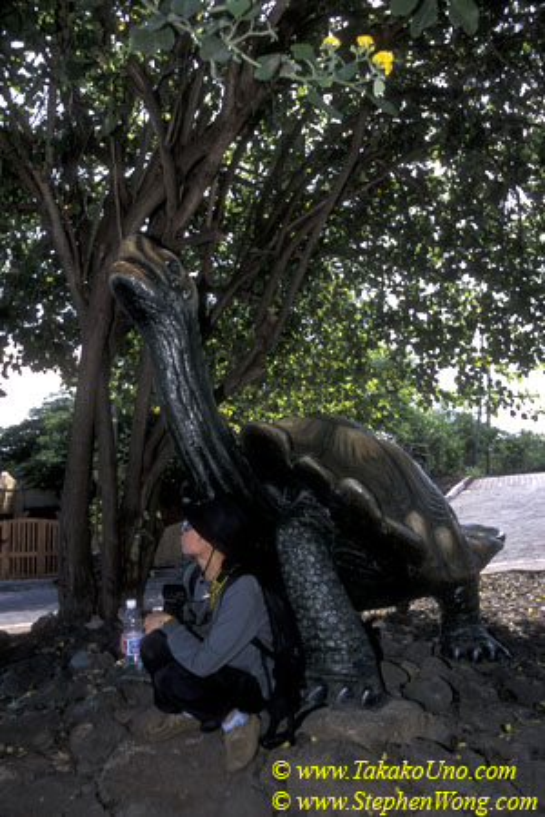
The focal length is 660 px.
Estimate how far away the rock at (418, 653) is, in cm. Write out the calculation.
Edges: (406, 652), (432, 652)
Physical span: about 16.8 cm
Span in the image = 432 - 406 = 26 px
Distance = focal length * physical span / span in the image = 660 * 16.8 / 26 = 426.5 cm
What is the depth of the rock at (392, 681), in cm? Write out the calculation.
Edges: (394, 661), (394, 696)
Physical span: about 20.3 cm
Span in the image = 696 - 661 = 35 px
Distance = focal length * physical span / span in the image = 660 * 20.3 / 35 = 382.8 cm
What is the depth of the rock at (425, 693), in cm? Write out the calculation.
Edges: (402, 694), (453, 694)
Physical span: about 27.7 cm
Span in the image = 453 - 402 = 51 px
Distance = focal length * physical span / span in the image = 660 * 27.7 / 51 = 358.5 cm
